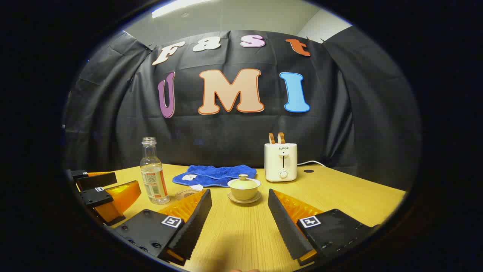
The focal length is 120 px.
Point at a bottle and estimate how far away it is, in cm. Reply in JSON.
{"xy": [149, 164], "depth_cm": 23.4}
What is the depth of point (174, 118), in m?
0.688
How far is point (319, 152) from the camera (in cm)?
64.9
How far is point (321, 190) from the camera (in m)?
0.303
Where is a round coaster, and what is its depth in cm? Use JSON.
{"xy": [255, 198], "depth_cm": 29.9}
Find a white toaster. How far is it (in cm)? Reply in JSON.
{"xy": [280, 151], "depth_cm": 44.5}
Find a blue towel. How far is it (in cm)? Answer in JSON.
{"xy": [212, 176], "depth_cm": 49.1}
